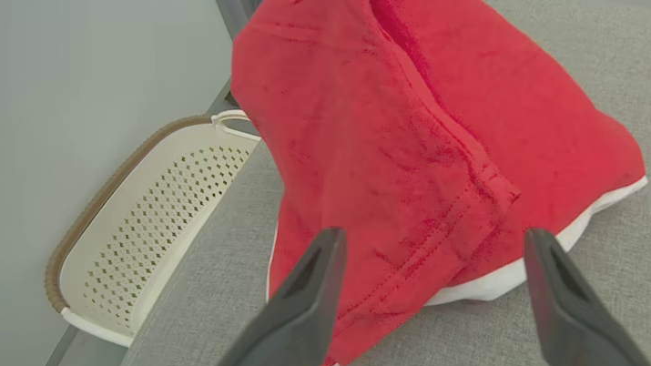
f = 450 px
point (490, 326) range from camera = 210 mm
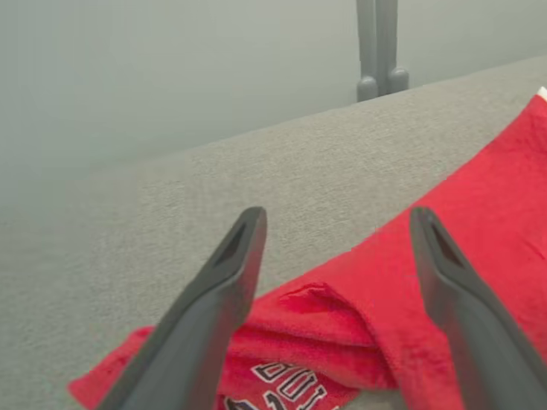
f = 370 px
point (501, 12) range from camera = 615 mm
